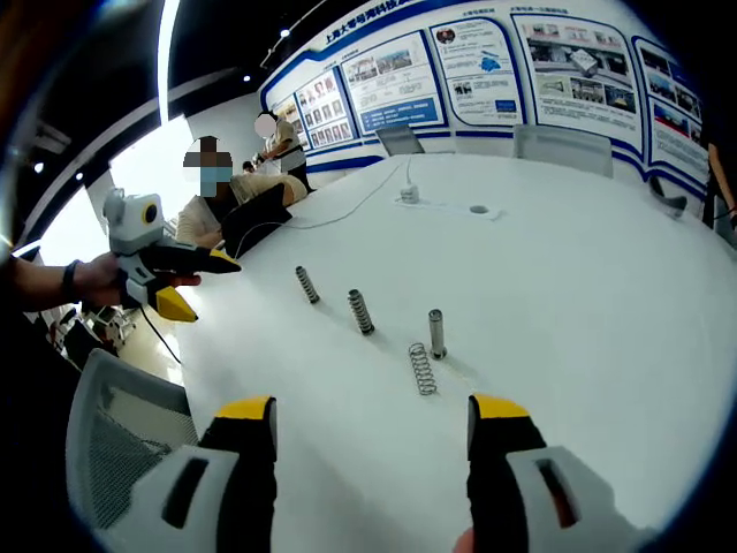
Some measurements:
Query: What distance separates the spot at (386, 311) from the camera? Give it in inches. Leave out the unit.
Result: 11.3
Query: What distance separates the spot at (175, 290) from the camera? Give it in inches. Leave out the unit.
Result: 6.8
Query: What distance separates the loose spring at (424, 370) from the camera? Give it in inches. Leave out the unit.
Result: 8.4
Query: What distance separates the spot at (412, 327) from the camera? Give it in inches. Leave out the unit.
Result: 10.2
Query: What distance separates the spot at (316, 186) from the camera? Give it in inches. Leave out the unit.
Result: 153.3
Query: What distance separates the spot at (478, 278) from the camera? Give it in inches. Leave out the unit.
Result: 11.5
